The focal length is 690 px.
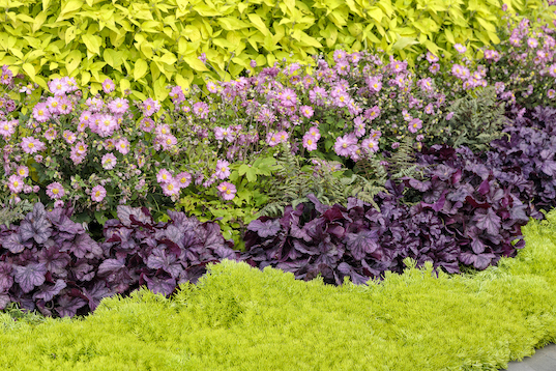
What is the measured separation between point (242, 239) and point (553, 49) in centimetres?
290

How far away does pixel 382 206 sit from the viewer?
3637 mm

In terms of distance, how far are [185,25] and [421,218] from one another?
6.28 ft

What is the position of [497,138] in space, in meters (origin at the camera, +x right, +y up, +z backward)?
(1.41, 0.30, -4.43)

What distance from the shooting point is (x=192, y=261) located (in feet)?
10.4

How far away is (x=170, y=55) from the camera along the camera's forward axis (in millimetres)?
4079

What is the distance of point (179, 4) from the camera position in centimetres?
415

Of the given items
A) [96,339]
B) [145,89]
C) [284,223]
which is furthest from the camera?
[145,89]

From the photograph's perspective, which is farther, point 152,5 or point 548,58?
point 548,58

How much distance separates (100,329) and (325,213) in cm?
119

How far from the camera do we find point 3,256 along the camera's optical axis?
3049 millimetres

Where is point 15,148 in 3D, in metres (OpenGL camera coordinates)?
(-1.28, 0.18, -3.34)

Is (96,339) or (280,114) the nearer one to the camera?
(96,339)

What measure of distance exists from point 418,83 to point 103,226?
2.16 metres

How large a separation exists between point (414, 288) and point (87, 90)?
7.15 feet

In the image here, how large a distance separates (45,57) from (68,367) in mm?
2159

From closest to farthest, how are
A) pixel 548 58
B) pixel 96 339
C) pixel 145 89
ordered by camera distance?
pixel 96 339 < pixel 145 89 < pixel 548 58

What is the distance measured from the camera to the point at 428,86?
4.24 meters

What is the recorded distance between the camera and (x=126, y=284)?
3.07 m

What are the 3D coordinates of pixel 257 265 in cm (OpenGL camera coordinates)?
(-10, -40, -339)

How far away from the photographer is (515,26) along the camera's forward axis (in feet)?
17.1

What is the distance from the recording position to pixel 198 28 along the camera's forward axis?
4.30 metres

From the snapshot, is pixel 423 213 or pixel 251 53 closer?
pixel 423 213
